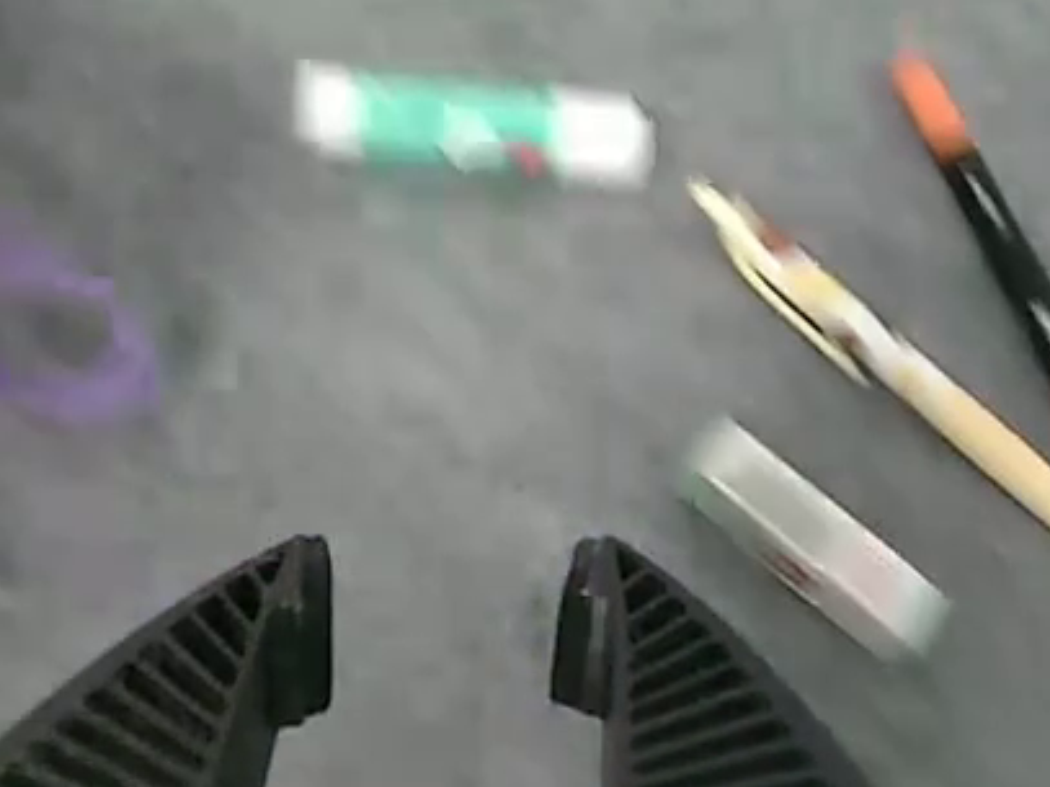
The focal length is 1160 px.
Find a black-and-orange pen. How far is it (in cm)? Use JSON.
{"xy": [1035, 310], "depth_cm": 28.0}
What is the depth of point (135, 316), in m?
0.268
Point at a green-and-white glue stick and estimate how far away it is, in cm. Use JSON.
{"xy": [473, 127], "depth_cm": 27.7}
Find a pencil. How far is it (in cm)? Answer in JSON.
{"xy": [919, 388], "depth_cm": 27.3}
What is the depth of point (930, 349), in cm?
28.3
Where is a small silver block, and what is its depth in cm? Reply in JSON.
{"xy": [816, 543], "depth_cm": 25.4}
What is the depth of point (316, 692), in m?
0.120
